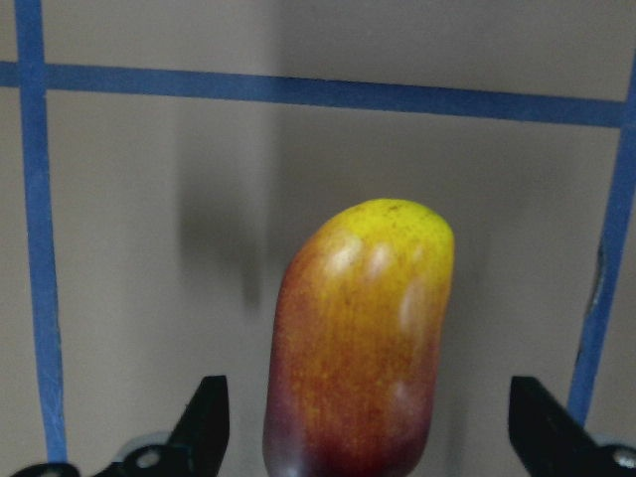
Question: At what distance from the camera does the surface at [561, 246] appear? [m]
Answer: The surface at [561, 246] sits about 0.194 m away.

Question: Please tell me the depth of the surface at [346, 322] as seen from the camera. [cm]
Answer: Depth: 15.0 cm.

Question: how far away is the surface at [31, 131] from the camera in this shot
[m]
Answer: About 0.183 m.

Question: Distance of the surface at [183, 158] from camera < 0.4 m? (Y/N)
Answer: Y

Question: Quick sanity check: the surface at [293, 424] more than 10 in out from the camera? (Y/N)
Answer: N

